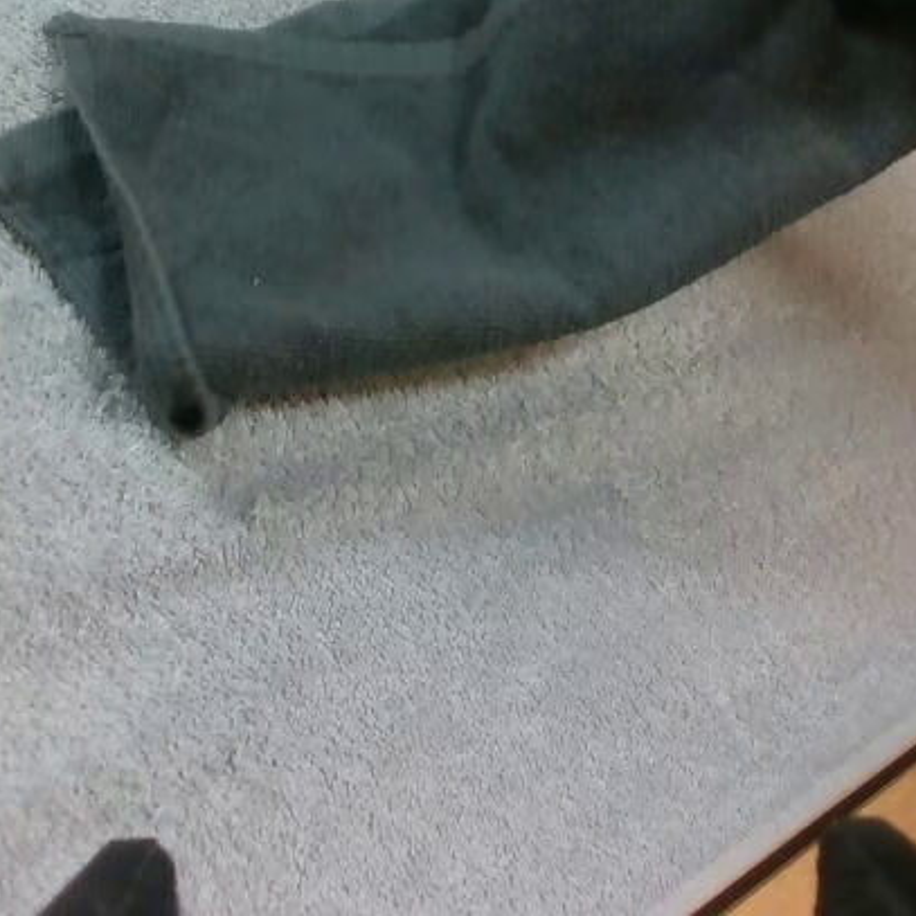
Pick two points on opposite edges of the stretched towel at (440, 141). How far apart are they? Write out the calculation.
Real span ≈ 21.4 cm
Opposite edges: (32, 251), (869, 27)
Span in the image = √((869 - 32)² + (251 - 27)²) = 866 px
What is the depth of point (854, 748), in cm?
40.6
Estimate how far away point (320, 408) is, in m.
0.36
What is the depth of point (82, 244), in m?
0.34
